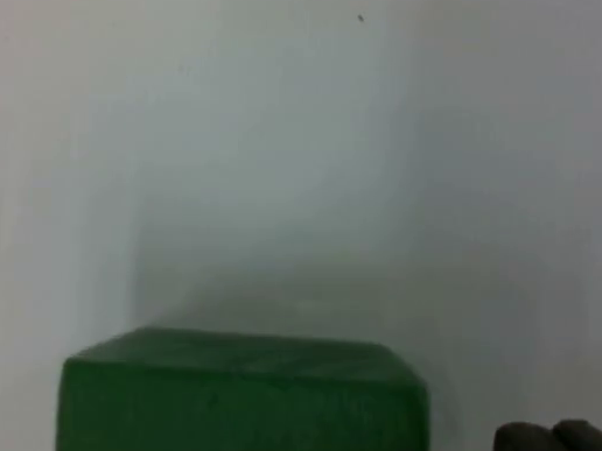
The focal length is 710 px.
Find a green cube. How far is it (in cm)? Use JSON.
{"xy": [198, 436], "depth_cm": 9.8}
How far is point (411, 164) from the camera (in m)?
0.147
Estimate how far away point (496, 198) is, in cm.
14.6
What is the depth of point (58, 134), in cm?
15.1
